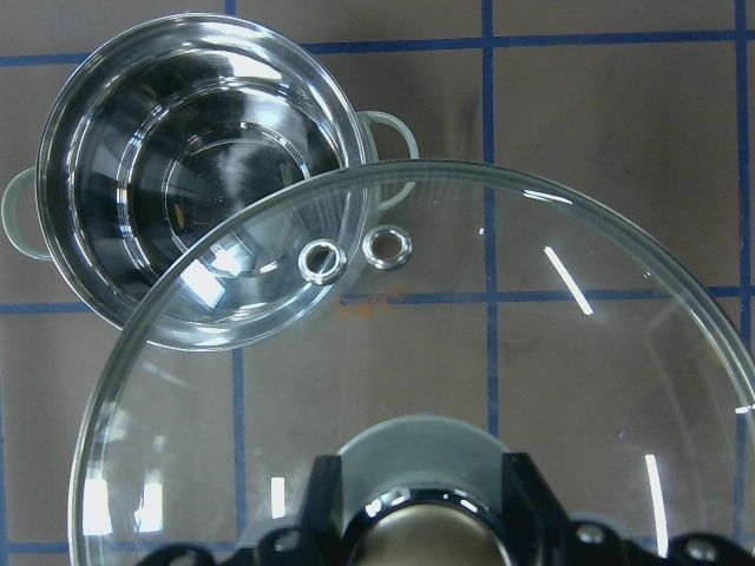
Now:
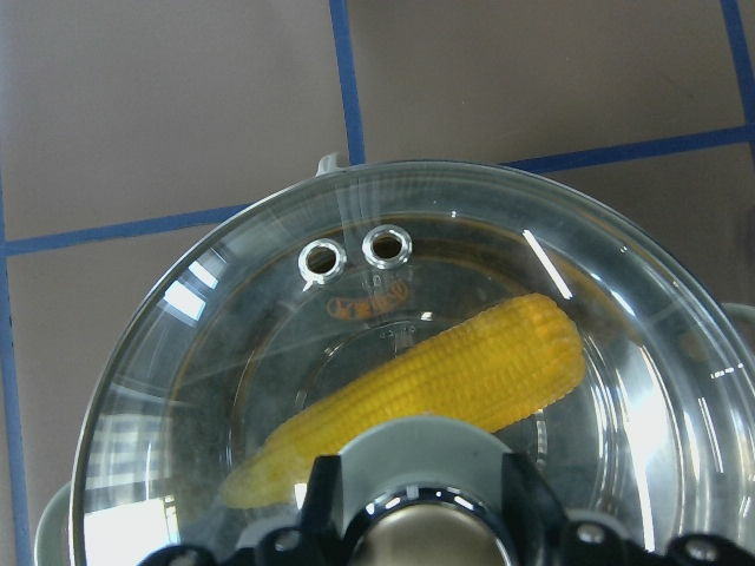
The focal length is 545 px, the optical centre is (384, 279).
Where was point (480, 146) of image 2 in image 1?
[310, 30]
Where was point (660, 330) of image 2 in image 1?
[339, 123]
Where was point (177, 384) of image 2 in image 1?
[84, 130]
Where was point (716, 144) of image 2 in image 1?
[460, 47]
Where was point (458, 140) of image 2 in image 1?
[296, 24]
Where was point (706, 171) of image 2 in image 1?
[450, 64]
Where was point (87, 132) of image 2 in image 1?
out of view
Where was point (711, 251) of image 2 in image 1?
[445, 117]
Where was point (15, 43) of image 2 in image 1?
out of view
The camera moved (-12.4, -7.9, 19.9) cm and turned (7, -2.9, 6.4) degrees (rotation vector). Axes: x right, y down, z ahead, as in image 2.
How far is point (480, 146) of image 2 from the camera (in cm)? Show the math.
Same point in image 1: (310, 30)
Lens distortion: small
With the camera's turn undone = (310, 30) rotated by (-7, 2.9, -6.4) degrees = (318, 115)
Shift in x = 318 - 480 = -162 px
Pixels from centre = 318 - 384 = -66 px
Depth = (focal length × move right - pixels from centre × move ahead) / shift = (545 × (-12.4) - (-66) × 19.9) / (-162) = (-6758 - (-1313.4)) / (-162) = -5444.6 / (-162) = 33.6 cm
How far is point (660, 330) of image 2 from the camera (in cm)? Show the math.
Same point in image 1: (339, 123)
Lens distortion: small
With the camera's turn undone = (339, 123) rotated by (-7, 2.9, -6.4) degrees = (355, 197)
Shift in x = 355 - 660 = -305 px
Pixels from centre = 355 - 384 = -29 px
Depth = (focal length × move right - pixels from centre × move ahead) / shift = (545 × (-12.4) - (-29) × 19.9) / (-305) = (-6758 - (-577.1)) / (-305) = -6180.9 / (-305) = 20.3 cm
